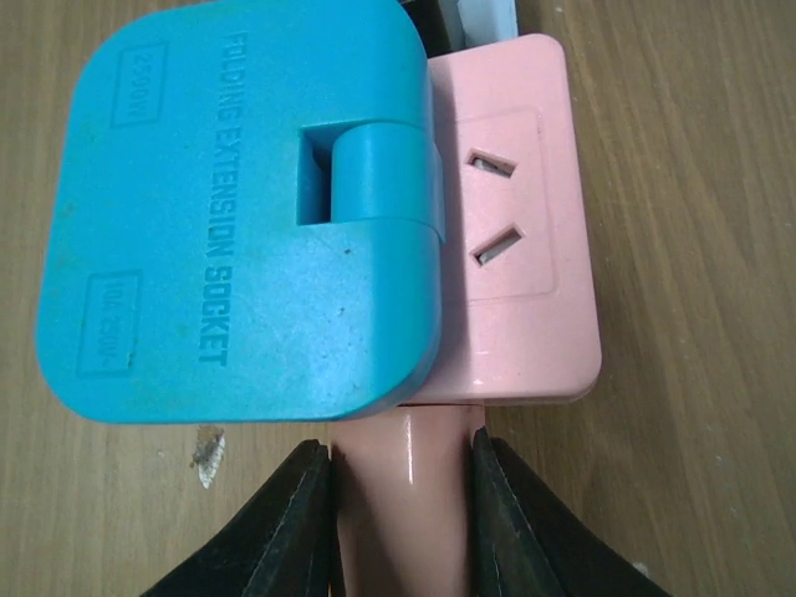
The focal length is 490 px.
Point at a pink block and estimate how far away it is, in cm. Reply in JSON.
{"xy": [520, 335], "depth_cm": 7.0}
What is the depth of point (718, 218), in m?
0.176
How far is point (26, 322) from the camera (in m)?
0.161
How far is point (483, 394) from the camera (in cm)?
7.0
